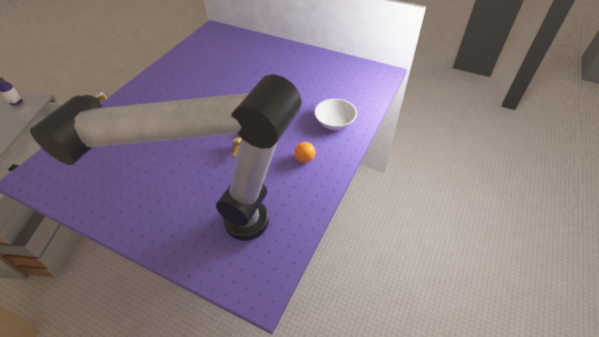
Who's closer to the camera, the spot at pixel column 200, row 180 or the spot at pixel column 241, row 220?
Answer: spot at pixel column 241, row 220
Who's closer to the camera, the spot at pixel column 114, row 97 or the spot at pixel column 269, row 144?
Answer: spot at pixel column 269, row 144
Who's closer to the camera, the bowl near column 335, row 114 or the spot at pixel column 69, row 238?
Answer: bowl near column 335, row 114
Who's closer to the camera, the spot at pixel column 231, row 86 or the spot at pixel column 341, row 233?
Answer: spot at pixel column 231, row 86
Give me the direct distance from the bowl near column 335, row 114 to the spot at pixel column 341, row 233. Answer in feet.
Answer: 2.5
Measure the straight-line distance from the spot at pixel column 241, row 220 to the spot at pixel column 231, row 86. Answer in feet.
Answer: 2.6
